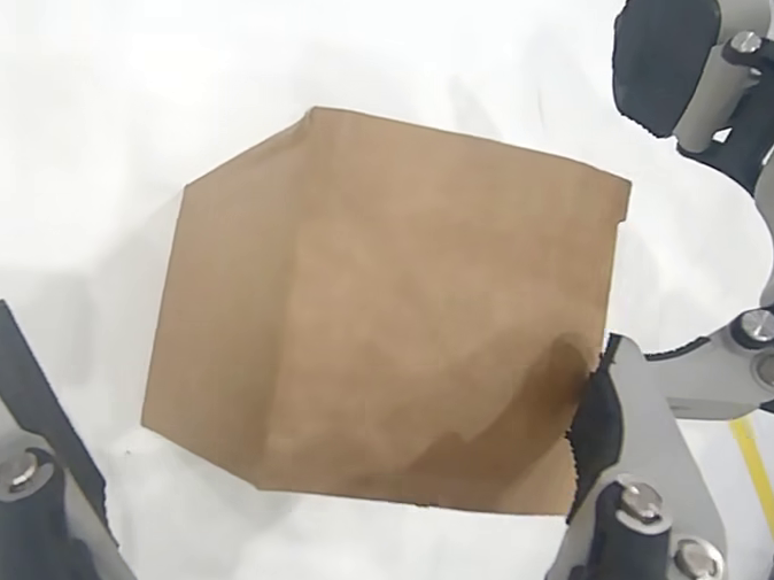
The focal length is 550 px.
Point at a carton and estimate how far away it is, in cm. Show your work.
Location: (388, 311)
Edge pixels: (346, 496), (420, 125)
Span in the image = sqrt((420 - 346)^2 + (496 - 125)^2) = 378 px
Actual span: about 7.5 cm
Depth = focal length * actual span / span in the image = 550 * 7.5 / 378 = 10.9 cm
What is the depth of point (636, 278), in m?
0.35
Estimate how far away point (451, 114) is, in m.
0.25
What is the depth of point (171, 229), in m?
0.17
